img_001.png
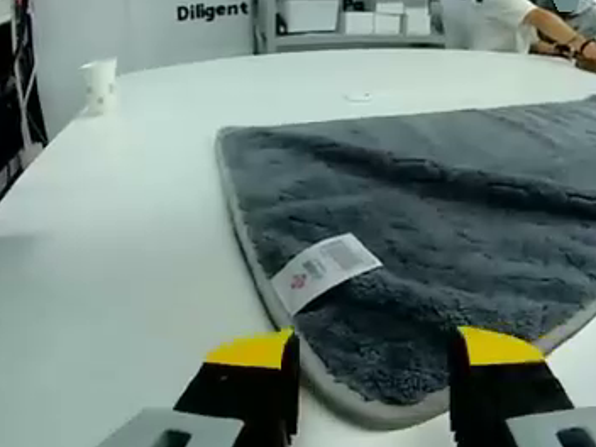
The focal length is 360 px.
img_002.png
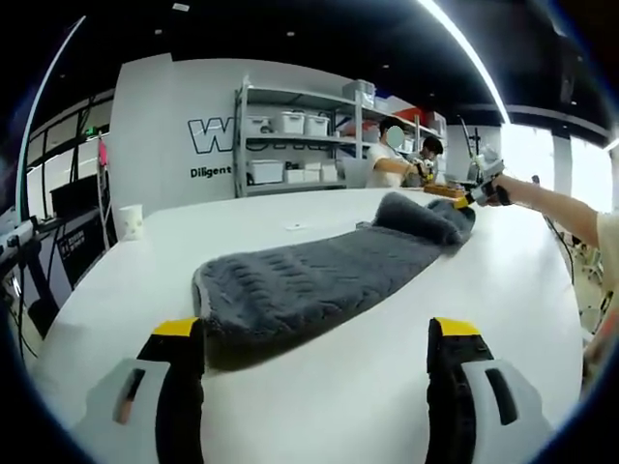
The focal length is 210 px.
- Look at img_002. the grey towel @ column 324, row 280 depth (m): 0.221
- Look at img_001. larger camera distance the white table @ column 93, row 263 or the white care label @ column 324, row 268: white table
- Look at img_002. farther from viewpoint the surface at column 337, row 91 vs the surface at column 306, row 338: surface at column 337, row 91
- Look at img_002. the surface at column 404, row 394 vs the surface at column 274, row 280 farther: surface at column 274, row 280
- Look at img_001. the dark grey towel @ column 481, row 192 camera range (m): 0.232
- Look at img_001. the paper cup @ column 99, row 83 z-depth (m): 0.487
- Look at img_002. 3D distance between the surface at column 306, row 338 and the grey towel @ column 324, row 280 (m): 0.074
